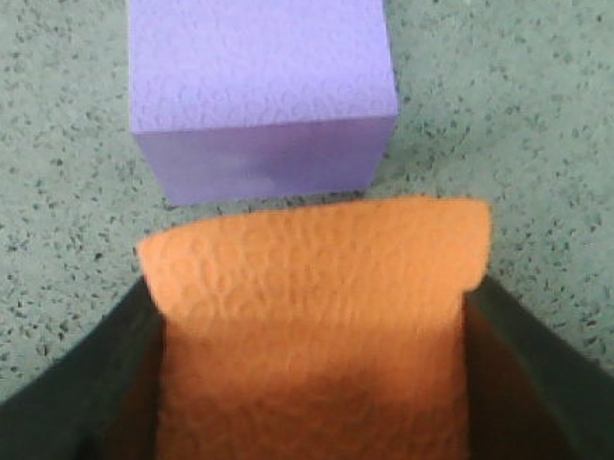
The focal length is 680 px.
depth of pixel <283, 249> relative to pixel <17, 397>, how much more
22 millimeters
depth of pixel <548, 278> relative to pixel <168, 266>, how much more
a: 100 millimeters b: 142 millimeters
a
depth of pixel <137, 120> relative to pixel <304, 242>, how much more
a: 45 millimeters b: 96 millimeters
a
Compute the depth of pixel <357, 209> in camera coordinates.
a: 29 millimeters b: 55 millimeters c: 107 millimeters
c
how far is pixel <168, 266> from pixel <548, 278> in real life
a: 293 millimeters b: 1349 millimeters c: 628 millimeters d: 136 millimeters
d
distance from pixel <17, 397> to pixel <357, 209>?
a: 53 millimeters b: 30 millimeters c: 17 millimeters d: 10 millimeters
a
